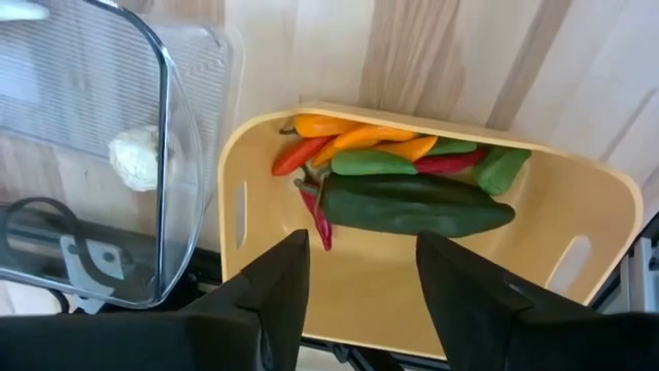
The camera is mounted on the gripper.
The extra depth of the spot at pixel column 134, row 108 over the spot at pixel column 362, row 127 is 3cm.
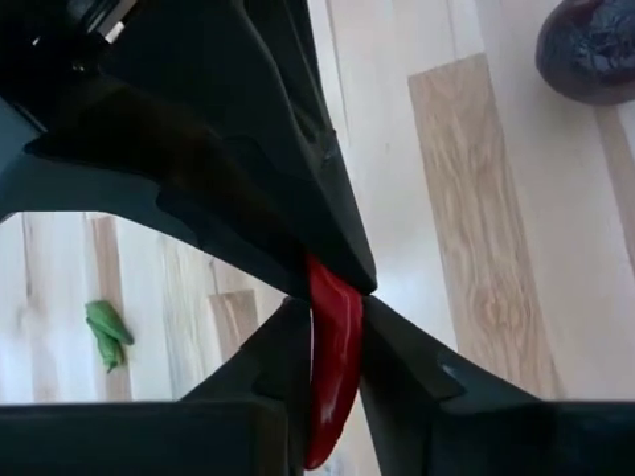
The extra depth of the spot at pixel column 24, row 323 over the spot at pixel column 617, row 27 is 22cm.
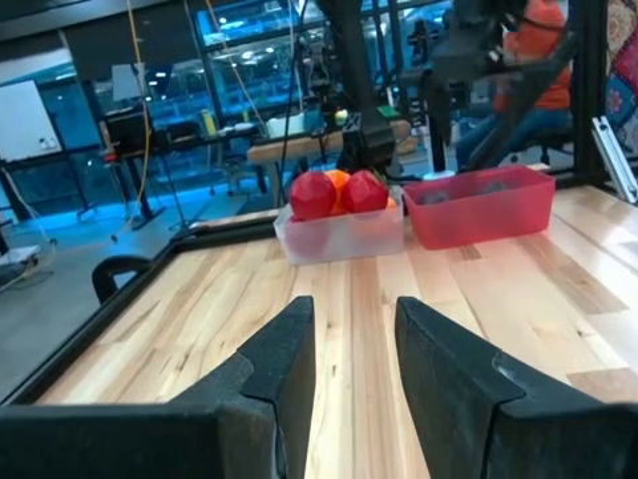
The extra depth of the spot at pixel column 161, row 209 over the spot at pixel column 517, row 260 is 340cm.
